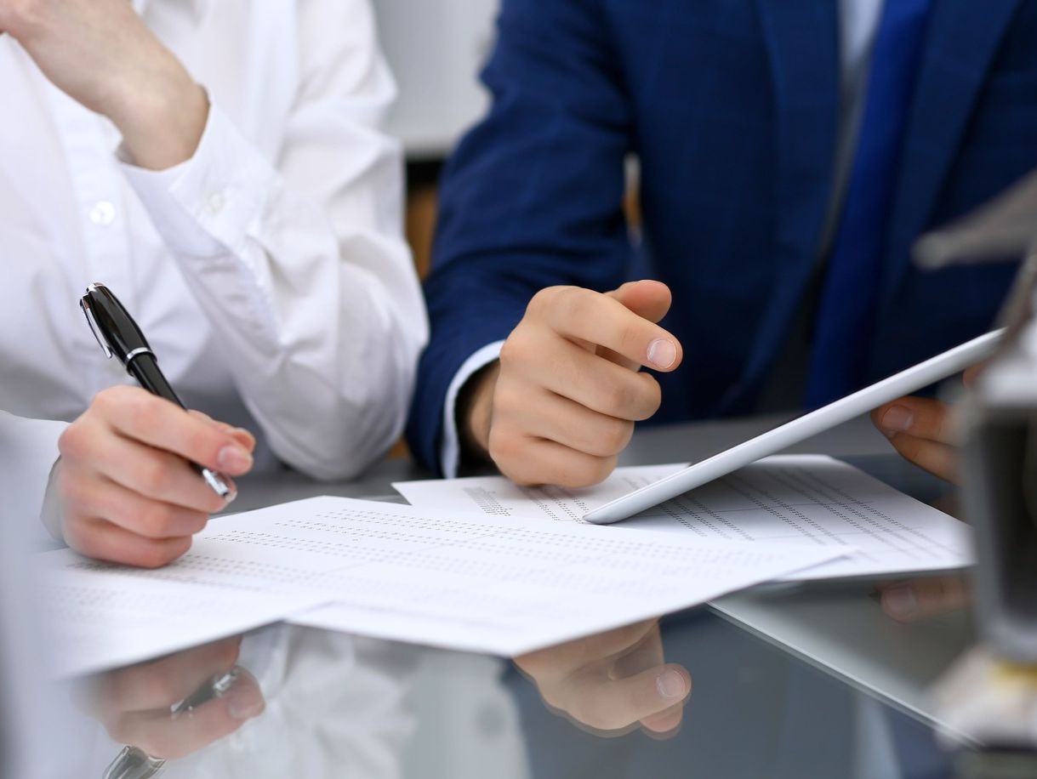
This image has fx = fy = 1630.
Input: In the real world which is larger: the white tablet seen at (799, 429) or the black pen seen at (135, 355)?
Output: white tablet
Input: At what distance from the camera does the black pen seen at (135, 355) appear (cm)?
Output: 84.6
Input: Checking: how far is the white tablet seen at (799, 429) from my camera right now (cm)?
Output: 78.4
